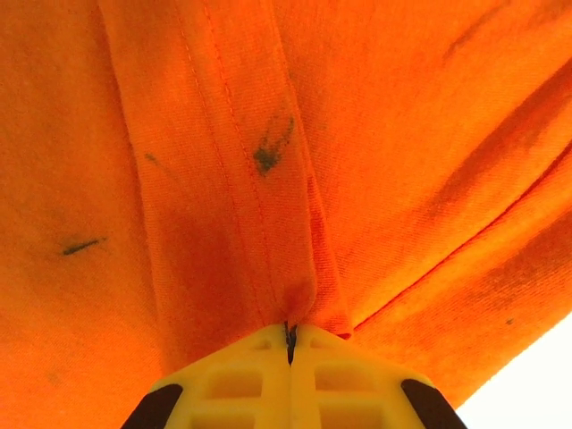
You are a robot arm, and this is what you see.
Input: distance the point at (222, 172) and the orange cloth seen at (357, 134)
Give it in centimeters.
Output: roughly 3.4 centimeters
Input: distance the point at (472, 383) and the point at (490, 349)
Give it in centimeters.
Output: roughly 1.2 centimeters
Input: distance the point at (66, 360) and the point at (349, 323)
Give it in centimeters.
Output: roughly 8.8 centimeters
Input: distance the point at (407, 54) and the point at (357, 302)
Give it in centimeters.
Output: roughly 6.3 centimeters
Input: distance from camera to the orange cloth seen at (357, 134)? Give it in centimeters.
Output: The orange cloth seen at (357, 134) sits about 8.5 centimeters away.
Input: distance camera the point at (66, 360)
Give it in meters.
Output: The point at (66, 360) sits about 0.108 meters away.
